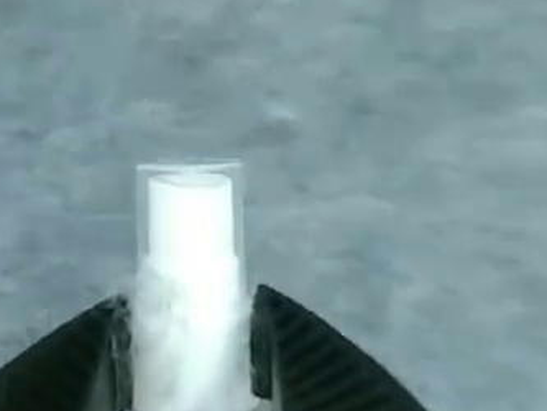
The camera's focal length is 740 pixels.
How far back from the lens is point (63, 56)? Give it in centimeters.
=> 14.8 centimeters.
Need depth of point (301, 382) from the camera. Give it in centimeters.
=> 10.8 centimeters.
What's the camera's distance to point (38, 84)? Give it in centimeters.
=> Depth: 15.0 centimeters.
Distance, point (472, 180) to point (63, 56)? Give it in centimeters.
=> 8.6 centimeters
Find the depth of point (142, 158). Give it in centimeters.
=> Approximately 15.4 centimeters.
